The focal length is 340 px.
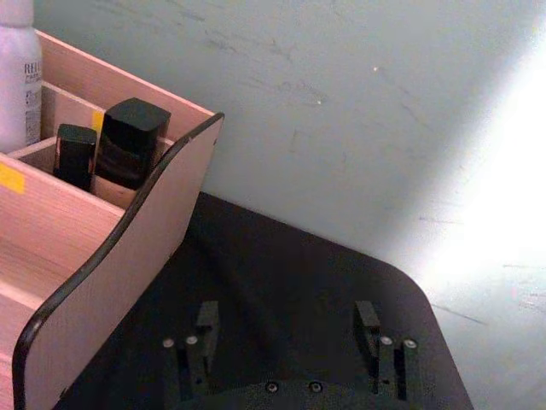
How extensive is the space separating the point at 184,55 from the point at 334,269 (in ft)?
0.947

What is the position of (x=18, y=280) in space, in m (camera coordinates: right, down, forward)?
(-0.146, 0.044, 0.193)

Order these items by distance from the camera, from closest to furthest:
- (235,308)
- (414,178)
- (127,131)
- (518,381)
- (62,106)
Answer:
(127,131) < (62,106) < (235,308) < (414,178) < (518,381)

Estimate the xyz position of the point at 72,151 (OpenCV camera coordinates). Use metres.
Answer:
(-0.113, -0.031, 0.191)

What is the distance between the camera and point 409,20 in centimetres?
30.7

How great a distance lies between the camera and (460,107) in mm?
343

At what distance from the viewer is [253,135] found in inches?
15.00

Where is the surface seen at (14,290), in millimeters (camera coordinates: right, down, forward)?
(-107, 36, 140)

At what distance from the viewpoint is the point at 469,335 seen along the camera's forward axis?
518 millimetres

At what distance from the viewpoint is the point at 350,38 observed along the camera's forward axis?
1.048 feet

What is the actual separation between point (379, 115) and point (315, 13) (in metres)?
0.120

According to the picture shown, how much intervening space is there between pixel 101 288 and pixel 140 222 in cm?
3.9

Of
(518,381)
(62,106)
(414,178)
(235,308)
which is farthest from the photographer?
(518,381)

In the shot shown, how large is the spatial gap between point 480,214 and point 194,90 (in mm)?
366

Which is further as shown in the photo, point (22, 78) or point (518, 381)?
point (518, 381)

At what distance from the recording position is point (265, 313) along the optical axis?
0.308 metres

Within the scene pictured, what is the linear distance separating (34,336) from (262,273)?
0.231 m

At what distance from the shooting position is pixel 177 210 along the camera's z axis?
0.258m

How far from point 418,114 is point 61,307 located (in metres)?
0.350

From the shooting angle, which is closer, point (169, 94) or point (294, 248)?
point (169, 94)

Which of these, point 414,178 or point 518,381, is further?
point 518,381

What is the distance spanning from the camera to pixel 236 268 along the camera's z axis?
335 millimetres

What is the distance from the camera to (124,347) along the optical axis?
230 millimetres
